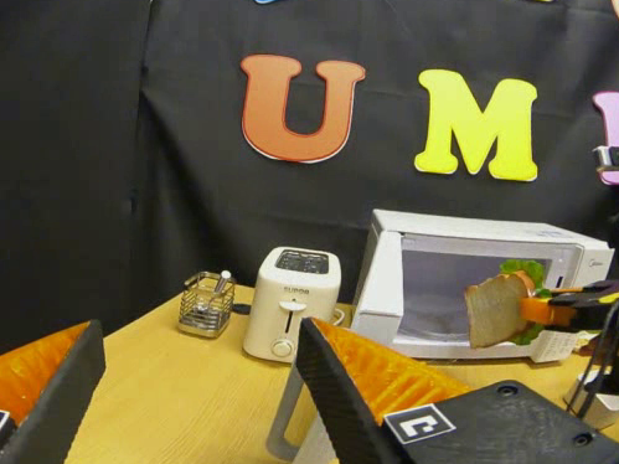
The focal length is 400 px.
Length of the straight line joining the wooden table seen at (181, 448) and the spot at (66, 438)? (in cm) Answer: Looks like 34.9 centimeters.
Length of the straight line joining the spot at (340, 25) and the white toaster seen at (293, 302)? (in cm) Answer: Looks like 83.8 centimeters.
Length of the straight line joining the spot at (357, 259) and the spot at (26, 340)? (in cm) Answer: Looks like 85.4 centimeters.
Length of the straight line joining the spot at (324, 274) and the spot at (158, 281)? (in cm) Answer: Looks like 63.1 centimeters.
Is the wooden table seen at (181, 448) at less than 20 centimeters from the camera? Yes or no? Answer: No
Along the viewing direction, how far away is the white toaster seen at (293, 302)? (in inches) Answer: It's roughly 22.4 inches from the lens.
